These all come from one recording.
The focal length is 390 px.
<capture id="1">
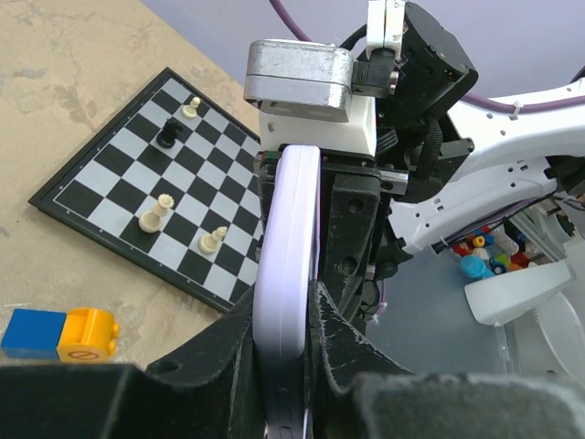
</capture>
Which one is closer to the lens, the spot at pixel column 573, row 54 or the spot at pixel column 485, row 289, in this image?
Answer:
The closer one is the spot at pixel column 573, row 54.
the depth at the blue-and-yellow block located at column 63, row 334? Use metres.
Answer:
It's about 0.330 m away.
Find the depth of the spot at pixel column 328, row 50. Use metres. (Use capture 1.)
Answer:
Somewhere near 0.147 m.
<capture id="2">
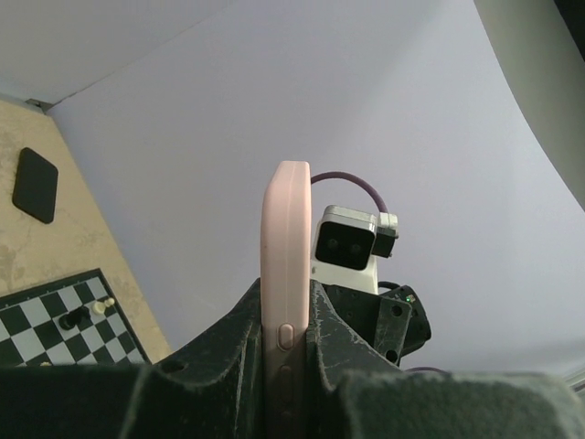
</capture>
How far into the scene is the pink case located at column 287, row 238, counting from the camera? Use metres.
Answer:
The depth is 0.098 m.
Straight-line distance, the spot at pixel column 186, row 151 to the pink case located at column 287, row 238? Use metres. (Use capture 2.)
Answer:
Around 0.823 m, point to point.
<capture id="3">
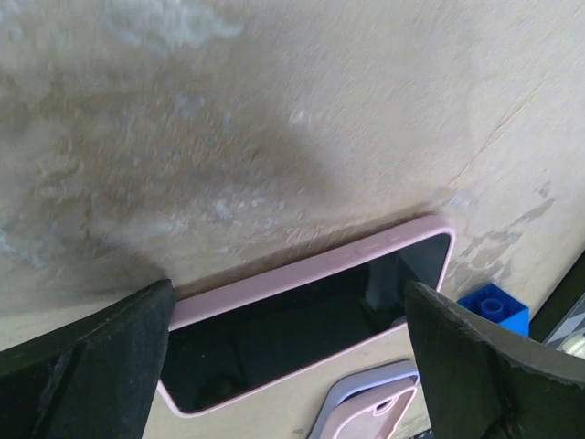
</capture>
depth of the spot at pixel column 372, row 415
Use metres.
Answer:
The camera is 0.304 m from the spot at pixel column 372, row 415.
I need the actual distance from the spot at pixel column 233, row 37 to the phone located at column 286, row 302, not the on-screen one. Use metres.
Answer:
Best guess: 0.106 m.
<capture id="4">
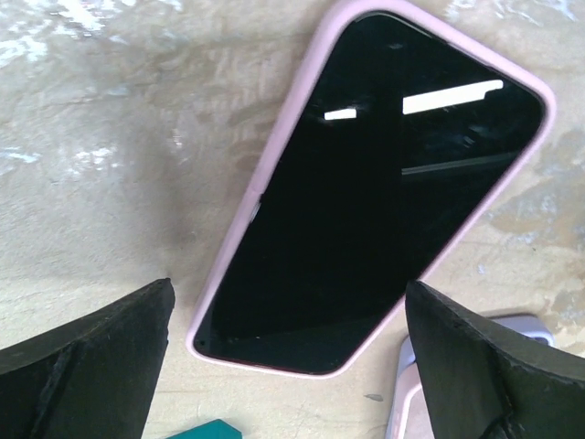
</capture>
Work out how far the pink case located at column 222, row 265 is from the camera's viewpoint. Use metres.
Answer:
0.142 m.
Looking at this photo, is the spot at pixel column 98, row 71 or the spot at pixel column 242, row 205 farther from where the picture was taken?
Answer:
The spot at pixel column 242, row 205.
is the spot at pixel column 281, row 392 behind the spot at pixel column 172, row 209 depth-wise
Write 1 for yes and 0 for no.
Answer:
1
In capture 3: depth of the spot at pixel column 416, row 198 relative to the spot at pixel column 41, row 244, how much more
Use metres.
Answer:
Approximately 0.057 m.
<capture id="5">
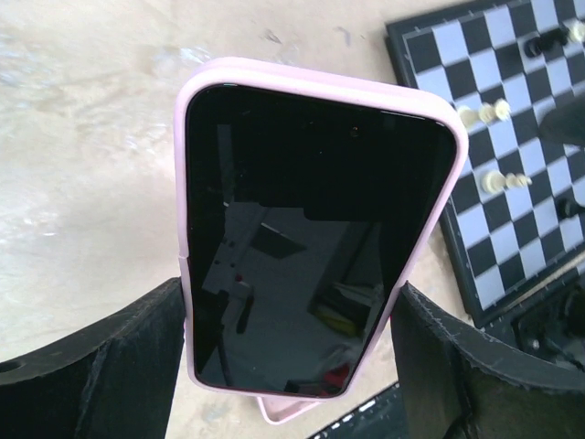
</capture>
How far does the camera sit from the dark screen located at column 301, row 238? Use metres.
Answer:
0.117 m from the camera.
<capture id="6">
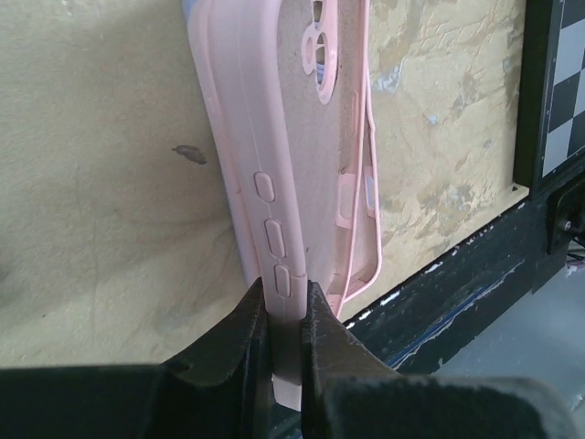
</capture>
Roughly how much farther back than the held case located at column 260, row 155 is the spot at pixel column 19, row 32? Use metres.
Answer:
Roughly 0.038 m.
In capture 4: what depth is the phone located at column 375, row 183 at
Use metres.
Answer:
The camera is 0.124 m from the phone located at column 375, row 183.
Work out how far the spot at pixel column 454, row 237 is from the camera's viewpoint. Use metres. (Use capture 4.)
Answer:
0.141 m, roughly.
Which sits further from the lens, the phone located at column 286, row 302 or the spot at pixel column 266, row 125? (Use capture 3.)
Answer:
I think the phone located at column 286, row 302.
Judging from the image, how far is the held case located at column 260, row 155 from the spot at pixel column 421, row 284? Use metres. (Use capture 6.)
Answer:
Just about 0.234 m.
